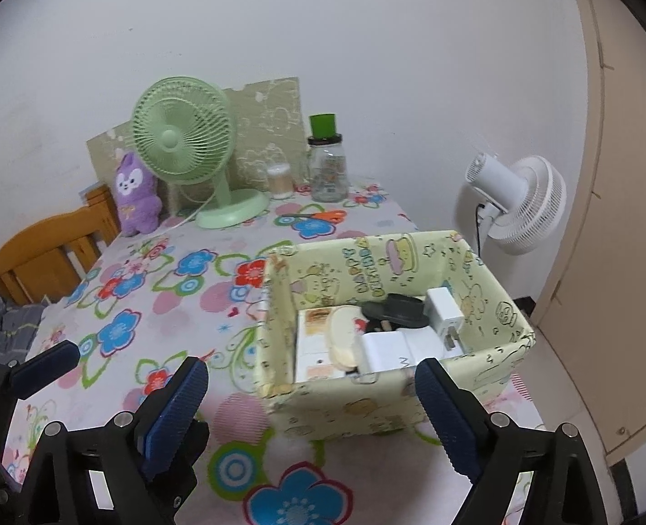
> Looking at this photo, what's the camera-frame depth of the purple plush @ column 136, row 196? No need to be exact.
That's 549 millimeters.
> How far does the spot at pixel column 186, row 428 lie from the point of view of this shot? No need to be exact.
About 79 millimeters.
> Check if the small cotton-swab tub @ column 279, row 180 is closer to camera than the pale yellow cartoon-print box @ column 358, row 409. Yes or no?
No
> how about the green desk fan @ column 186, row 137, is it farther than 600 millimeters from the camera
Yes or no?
No
